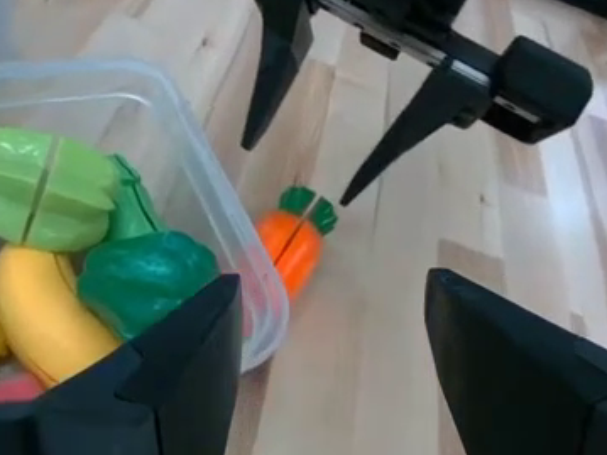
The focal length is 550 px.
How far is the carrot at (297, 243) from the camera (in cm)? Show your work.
Actual size ≈ 3.5 cm
Edge pixels: (260, 220), (318, 257)
Size in the image = sqrt((318 - 260)^2 + (257 - 220)^2) = 69 px
Distance = focal length * actual size / size in the image = 550 * 3.5 / 69 = 27.9 cm
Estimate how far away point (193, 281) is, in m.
0.203
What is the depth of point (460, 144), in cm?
41.9
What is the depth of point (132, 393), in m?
0.060
